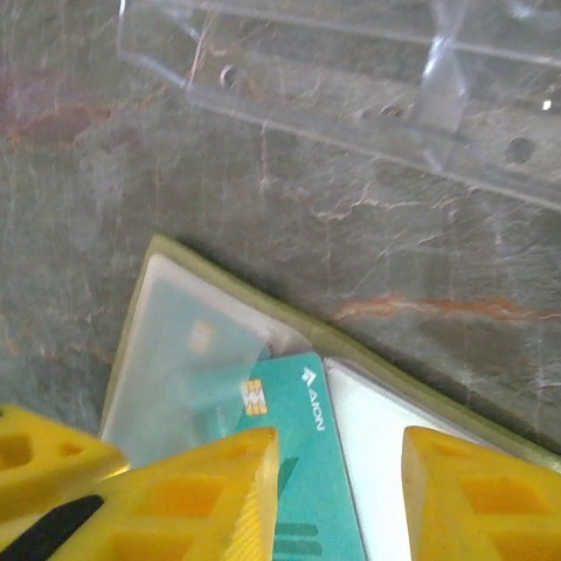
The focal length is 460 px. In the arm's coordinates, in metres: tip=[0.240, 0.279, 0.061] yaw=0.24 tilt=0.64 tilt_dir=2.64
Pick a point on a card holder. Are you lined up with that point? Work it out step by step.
Card holder: pixel (371, 427)
Where the gripper would land if lowered vertically: (404, 401)
Offset right in the image: about -0.010 m
Offset up in the image: about -0.008 m
Image right, in the arm's axes = (cos(yaw), sin(yaw)) = (cos(0.24), sin(0.24)) = (0.971, 0.238)
Image up, in the arm's axes = (-sin(yaw), cos(yaw)) = (-0.238, 0.971)
Move = offset right * image right + offset up * image up = -0.010 * (0.971, 0.238) + (-0.008) * (-0.238, 0.971) = (-0.008, -0.010) m
Target = tip + move = (0.240, 0.279) + (-0.008, -0.010) = (0.232, 0.269) m
Length of the move = sqrt((-0.008)^2 + (-0.010)^2) = 0.013 m
Lined up (within 0.02 m)? 0.013 < 0.02, so yes
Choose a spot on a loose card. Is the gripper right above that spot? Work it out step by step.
Loose card: pixel (302, 457)
Where the gripper would land if lowered vertically: (404, 401)
Offset right in the image: about -0.032 m
Offset up in the image: about -0.021 m
Image right, in the arm's axes = (cos(yaw), sin(yaw)) = (cos(0.24), sin(0.24)) = (0.971, 0.238)
Image up, in the arm's axes = (-sin(yaw), cos(yaw)) = (-0.238, 0.971)
Move = offset right * image right + offset up * image up = -0.032 * (0.971, 0.238) + (-0.021) * (-0.238, 0.971) = (-0.026, -0.028) m
Target = tip + move = (0.240, 0.279) + (-0.026, -0.028) = (0.214, 0.251) m
Length of the move = sqrt((-0.026)^2 + (-0.028)^2) = 0.038 m
Lined up (within 0.02 m)? 0.038 >= 0.02, so no
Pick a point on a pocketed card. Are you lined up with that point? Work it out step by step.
Pocketed card: pixel (185, 352)
Where the gripper would land if lowered vertically: (404, 401)
Offset right in the image: about -0.080 m
Offset up in the image: about 0.006 m
Image right, in the arm's axes = (cos(yaw), sin(yaw)) = (cos(0.24), sin(0.24)) = (0.971, 0.238)
Image up, in the arm's axes = (-sin(yaw), cos(yaw)) = (-0.238, 0.971)
Move = offset right * image right + offset up * image up = -0.080 * (0.971, 0.238) + 0.006 * (-0.238, 0.971) = (-0.079, -0.013) m
Target = tip + move = (0.240, 0.279) + (-0.079, -0.013) = (0.161, 0.266) m
Length of the move = sqrt((-0.079)^2 + (-0.013)^2) = 0.080 m
Lined up (within 0.02 m)? 0.080 >= 0.02, so no
